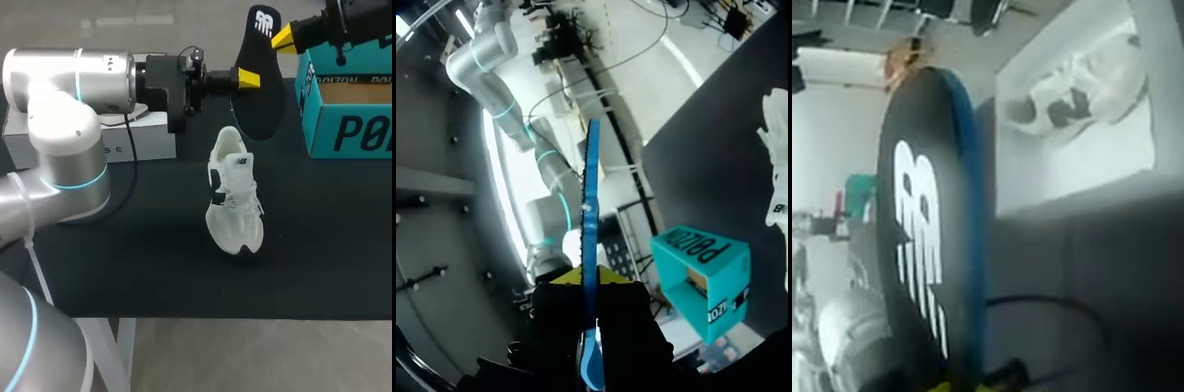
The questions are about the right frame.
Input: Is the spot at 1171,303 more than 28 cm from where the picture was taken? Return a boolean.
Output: True
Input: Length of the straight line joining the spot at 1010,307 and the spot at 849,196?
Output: The spot at 1010,307 and the spot at 849,196 sit about 245.6 cm from each other.
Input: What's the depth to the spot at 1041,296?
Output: The camera's distance to the spot at 1041,296 comes out to 74.7 cm.
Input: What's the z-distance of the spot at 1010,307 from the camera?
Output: In this image, the depth of the spot at 1010,307 is roughly 85.1 cm.
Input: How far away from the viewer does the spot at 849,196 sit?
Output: The spot at 849,196 has a depth from the camera of 301.6 cm.
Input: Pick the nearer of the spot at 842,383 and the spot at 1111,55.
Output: Checking the spot at 842,383 against the spot at 1111,55, the one with less depth is the spot at 842,383.
